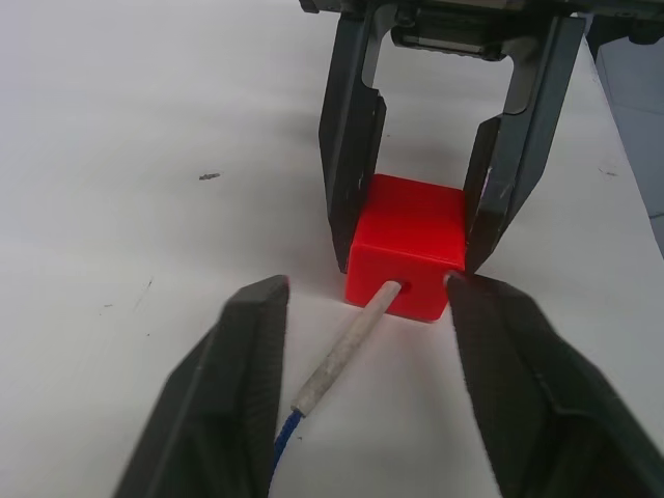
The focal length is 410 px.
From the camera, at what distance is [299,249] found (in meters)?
0.134

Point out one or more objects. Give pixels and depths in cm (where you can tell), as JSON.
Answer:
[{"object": "lace", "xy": [340, 356]}, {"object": "red block", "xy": [407, 247], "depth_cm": 10.2}]

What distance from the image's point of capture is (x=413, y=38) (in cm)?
11.6

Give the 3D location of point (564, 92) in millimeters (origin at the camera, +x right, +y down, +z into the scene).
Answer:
(56, -37, 97)

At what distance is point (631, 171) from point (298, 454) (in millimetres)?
168

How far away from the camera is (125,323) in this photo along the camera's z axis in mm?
117

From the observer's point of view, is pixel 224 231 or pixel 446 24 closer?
pixel 446 24

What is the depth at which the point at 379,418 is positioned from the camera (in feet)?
0.340

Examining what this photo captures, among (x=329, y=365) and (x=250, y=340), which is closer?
(x=250, y=340)

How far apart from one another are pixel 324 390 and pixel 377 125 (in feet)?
0.233

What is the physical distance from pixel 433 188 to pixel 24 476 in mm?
125

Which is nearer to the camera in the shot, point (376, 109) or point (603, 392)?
point (603, 392)

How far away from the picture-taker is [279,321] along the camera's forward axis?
8.4cm

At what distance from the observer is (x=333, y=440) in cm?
10.0

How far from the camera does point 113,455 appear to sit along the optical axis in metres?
0.097

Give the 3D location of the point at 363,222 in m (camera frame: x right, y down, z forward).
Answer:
(0.008, -0.007, 0.108)

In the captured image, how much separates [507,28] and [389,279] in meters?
0.072

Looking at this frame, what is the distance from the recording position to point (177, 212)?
142 millimetres
